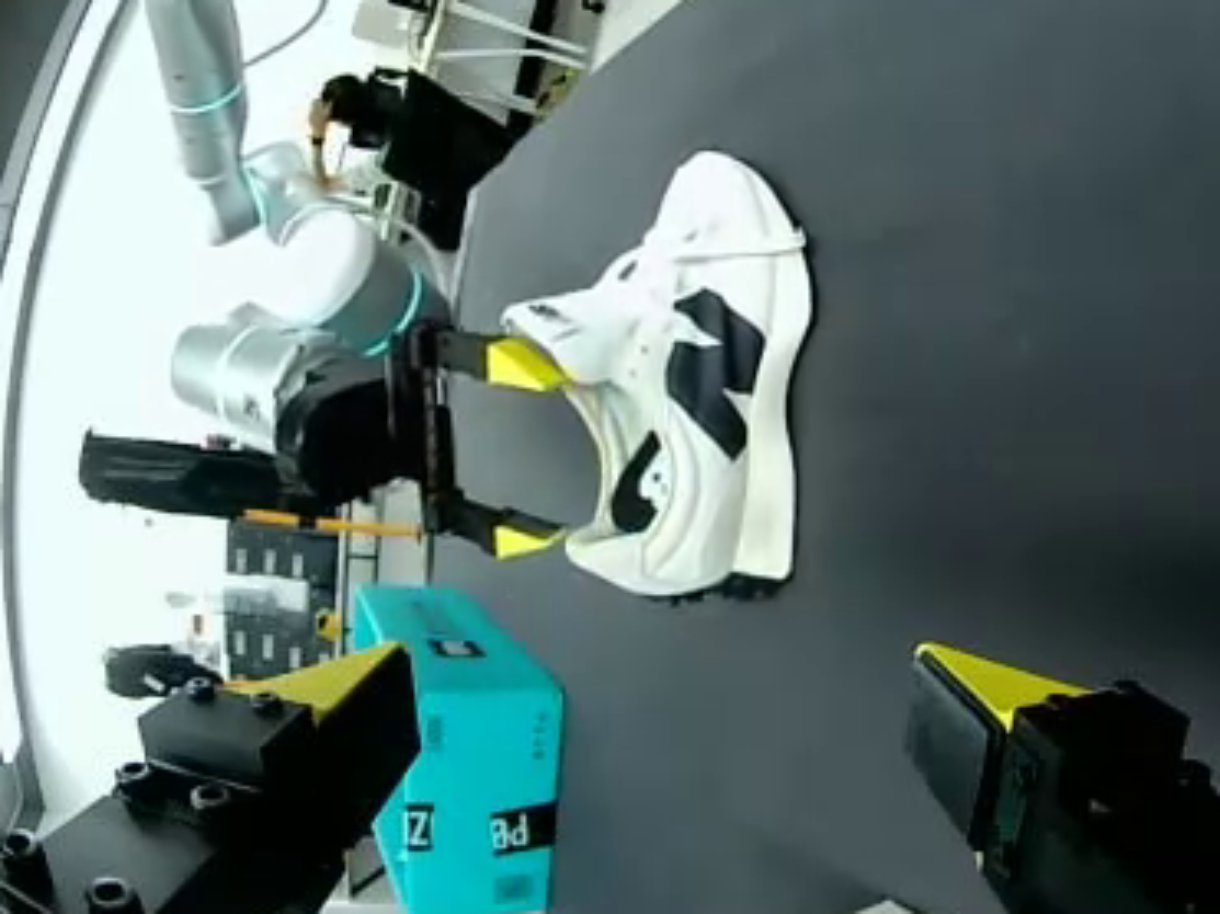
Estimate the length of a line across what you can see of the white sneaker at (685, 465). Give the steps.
True span ~ 21.5 cm
Opposite edges: (645, 236), (707, 589)
Span in pixels = sqrt((707 - 645)**2 + (589 - 236)**2) = 358 px
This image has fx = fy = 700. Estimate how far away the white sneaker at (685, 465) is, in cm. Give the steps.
Distance from the camera = focal length * true span / span in pixels = 700 * 21.5 / 358 = 42.0 cm
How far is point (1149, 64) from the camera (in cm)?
23.1
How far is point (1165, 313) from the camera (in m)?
0.226
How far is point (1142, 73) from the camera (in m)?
0.235
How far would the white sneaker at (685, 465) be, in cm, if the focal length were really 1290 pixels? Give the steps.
Distance from the camera = focal length * true span / span in pixels = 1290 * 21.5 / 358 = 77.5 cm
